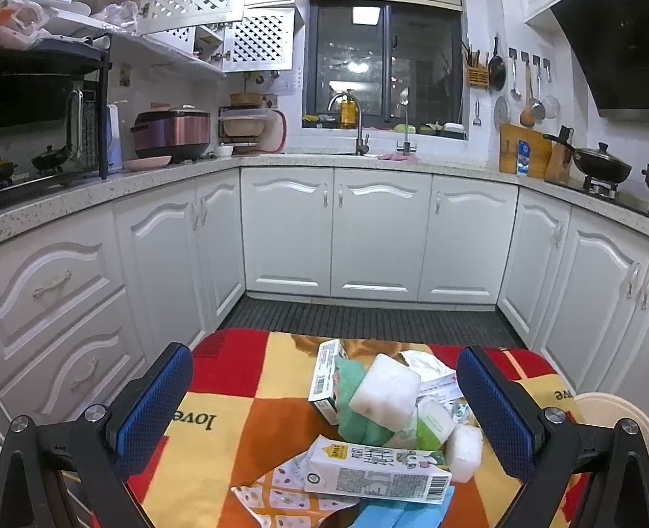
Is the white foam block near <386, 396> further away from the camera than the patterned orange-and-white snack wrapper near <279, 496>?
Yes.
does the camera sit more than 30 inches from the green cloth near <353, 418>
No.
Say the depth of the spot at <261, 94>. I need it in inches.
68 inches.
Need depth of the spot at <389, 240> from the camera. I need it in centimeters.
150 centimeters.
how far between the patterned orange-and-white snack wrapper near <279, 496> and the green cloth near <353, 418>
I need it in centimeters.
11 centimeters.
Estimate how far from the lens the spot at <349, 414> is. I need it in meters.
0.28 meters.
